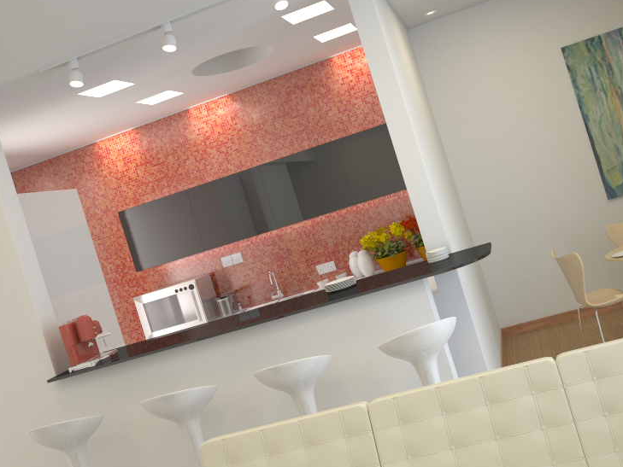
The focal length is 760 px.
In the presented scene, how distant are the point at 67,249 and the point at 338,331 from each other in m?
2.52

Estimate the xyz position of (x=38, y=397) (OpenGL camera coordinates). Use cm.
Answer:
(-184, -111, -518)

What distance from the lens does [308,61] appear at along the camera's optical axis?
7.52 meters

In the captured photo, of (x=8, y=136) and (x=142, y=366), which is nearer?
(x=142, y=366)

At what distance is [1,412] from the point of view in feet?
17.3

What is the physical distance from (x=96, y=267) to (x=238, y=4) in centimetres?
259

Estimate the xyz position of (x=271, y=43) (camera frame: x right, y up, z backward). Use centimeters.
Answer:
(-33, 159, -627)

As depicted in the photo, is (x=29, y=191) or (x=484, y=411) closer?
(x=484, y=411)

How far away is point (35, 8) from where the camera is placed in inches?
155

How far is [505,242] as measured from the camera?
736cm

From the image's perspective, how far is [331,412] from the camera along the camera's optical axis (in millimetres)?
3203

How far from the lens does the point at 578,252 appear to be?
721 cm

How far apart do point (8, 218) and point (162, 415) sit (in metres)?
1.80

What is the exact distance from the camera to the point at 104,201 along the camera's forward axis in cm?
835

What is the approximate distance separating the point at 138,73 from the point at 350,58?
2.42 m

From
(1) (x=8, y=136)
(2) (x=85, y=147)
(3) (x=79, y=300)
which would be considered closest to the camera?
(3) (x=79, y=300)

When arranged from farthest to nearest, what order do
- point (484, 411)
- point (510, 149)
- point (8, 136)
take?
point (510, 149), point (8, 136), point (484, 411)

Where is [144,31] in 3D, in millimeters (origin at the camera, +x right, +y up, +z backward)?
(-1078, 1311, -4877)

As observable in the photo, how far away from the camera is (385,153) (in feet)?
23.6

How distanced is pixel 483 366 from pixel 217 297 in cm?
349

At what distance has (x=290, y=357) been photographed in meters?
4.71

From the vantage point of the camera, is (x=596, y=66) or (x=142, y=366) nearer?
(x=142, y=366)

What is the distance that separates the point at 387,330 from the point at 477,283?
6.67ft
